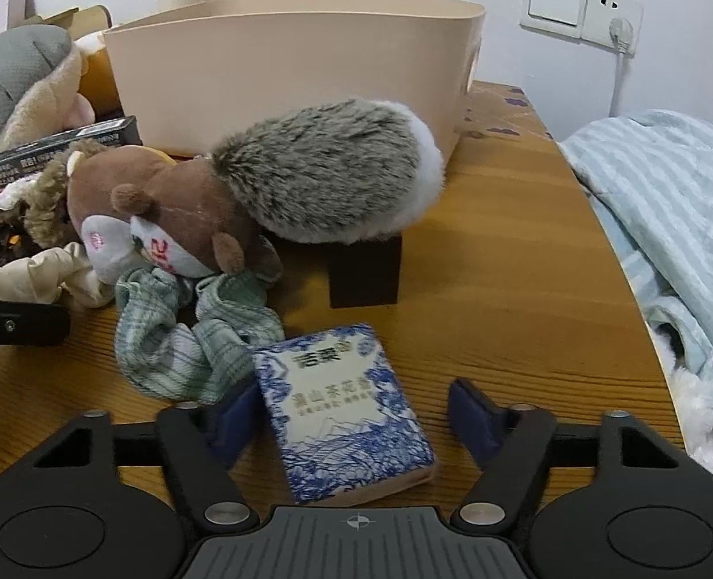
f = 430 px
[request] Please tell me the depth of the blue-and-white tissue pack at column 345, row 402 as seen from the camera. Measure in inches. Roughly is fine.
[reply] 6
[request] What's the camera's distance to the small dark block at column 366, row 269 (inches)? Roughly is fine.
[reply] 8
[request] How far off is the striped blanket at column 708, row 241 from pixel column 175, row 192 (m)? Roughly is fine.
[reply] 0.36
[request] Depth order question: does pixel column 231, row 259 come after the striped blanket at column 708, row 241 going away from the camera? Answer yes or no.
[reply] No
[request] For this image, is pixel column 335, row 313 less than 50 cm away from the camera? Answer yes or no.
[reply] Yes
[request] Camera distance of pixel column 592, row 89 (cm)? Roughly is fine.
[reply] 49
